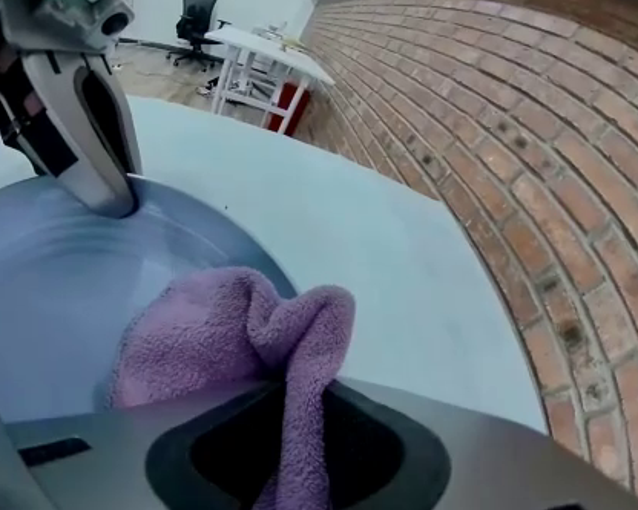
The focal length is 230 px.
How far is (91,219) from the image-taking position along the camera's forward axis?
10.2 centimetres

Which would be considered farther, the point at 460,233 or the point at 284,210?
the point at 460,233

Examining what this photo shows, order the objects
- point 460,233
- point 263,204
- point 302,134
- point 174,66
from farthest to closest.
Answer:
point 174,66
point 302,134
point 460,233
point 263,204

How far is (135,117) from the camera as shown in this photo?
198 millimetres

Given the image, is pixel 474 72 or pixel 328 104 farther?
pixel 328 104

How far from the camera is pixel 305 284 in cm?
17.6

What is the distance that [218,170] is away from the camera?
20.7 cm

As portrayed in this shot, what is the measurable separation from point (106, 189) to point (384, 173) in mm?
710

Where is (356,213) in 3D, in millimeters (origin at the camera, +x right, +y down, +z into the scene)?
(45, -50, 274)

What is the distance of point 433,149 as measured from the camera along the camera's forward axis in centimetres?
53.9

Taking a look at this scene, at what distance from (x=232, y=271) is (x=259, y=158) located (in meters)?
0.18

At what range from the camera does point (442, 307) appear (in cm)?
24.8

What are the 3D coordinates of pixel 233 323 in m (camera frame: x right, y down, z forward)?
(-0.041, 0.033, 0.104)

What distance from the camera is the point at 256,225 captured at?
188 mm

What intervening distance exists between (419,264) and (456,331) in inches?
3.55

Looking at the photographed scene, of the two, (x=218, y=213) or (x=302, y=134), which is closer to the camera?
(x=218, y=213)

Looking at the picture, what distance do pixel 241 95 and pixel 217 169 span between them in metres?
0.97

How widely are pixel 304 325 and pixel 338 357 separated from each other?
0.02 metres

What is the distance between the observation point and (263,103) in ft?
3.06

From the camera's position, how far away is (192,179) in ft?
0.60

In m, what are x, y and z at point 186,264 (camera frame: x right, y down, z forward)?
(-0.081, 0.005, 0.129)

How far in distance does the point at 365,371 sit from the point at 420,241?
21.9 centimetres

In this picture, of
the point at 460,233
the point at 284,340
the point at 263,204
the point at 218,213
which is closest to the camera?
the point at 284,340
